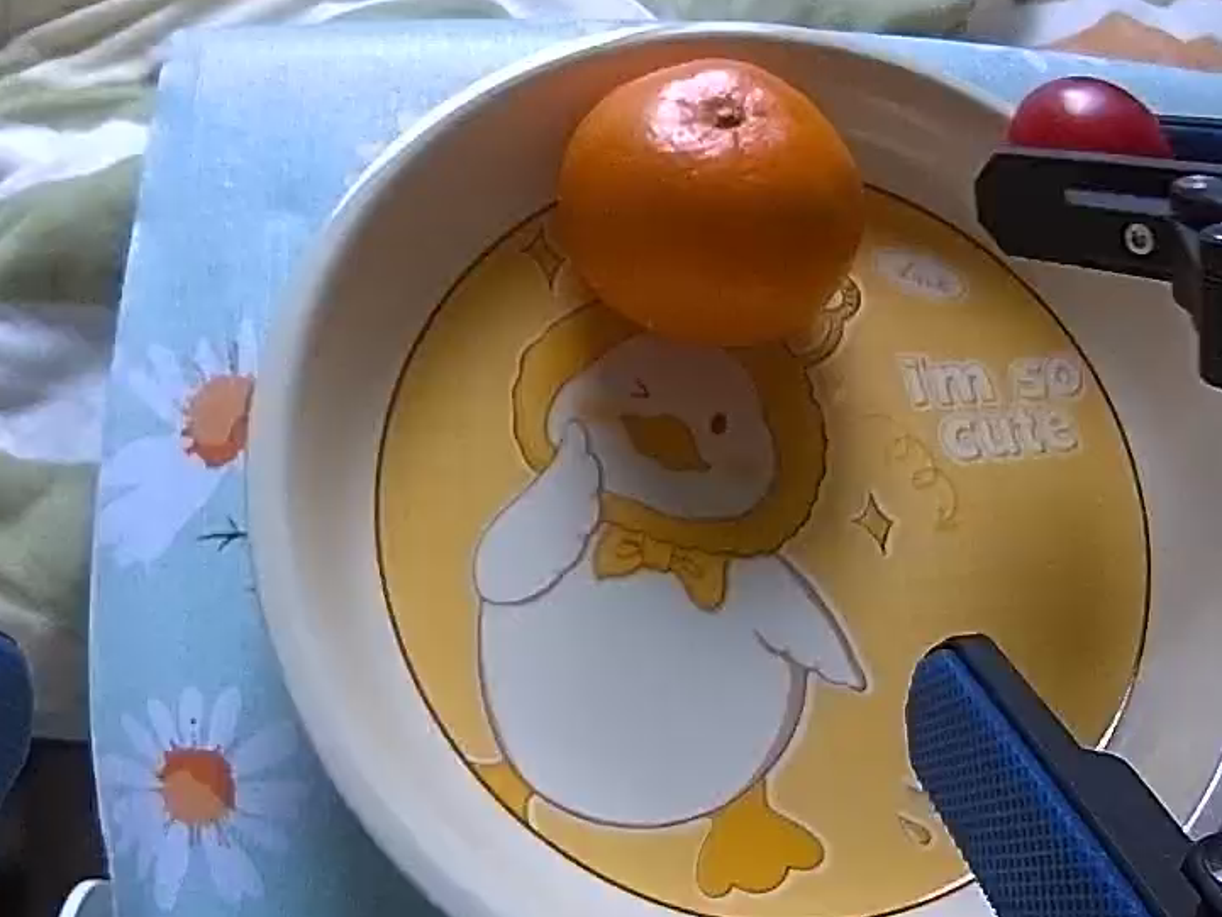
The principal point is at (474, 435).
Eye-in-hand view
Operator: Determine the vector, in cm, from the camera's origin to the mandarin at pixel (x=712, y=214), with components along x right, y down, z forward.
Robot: (4.1, -2.1, 17.8)
